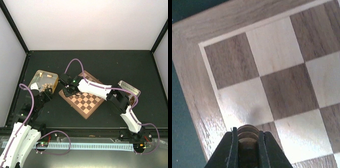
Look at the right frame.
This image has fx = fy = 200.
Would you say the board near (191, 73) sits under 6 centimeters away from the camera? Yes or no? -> no
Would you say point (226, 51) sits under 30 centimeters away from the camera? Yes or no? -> yes
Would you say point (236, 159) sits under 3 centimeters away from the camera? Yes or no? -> no
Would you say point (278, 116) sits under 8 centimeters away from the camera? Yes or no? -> no
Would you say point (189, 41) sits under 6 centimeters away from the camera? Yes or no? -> no
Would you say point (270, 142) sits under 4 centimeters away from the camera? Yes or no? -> no
